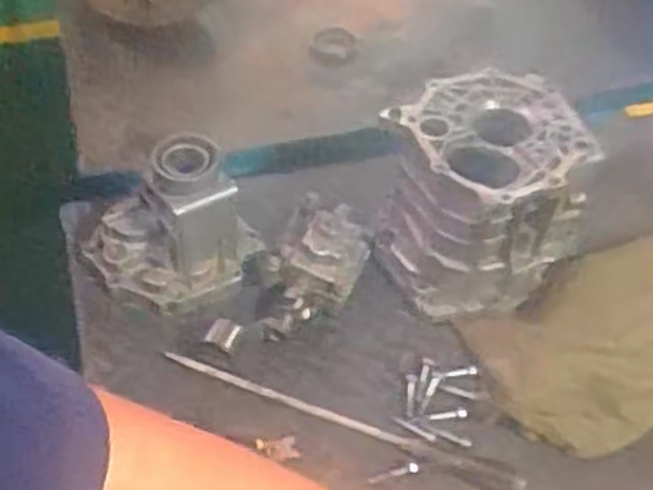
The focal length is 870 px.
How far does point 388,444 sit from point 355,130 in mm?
446

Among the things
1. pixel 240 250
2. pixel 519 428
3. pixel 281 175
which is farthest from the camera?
pixel 281 175

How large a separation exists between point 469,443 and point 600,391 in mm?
131

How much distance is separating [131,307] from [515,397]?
16.02 inches

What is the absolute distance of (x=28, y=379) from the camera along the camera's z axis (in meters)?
0.301

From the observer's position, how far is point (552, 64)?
4.186ft

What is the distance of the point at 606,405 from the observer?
875mm

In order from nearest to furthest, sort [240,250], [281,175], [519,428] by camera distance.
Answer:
[519,428], [240,250], [281,175]

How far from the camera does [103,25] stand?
3.976 ft

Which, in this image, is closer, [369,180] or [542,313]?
[542,313]

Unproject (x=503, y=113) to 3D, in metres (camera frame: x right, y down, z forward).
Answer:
(0.171, -0.129, 0.932)

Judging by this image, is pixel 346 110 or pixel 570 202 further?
pixel 346 110

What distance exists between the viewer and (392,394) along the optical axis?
91.4cm

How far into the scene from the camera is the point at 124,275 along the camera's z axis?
0.939m

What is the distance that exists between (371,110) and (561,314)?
14.99 inches

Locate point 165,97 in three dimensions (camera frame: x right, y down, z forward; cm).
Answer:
(-22.2, -20.2, 120.0)

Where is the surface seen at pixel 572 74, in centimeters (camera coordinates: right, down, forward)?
(32.0, -22.3, 127.0)

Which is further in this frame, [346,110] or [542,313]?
[346,110]

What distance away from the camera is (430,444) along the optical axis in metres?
0.872

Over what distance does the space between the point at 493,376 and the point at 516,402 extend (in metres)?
0.035

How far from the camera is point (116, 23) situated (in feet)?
3.956

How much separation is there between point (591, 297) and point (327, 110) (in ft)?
1.394

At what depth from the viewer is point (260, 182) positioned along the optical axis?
3.569 ft
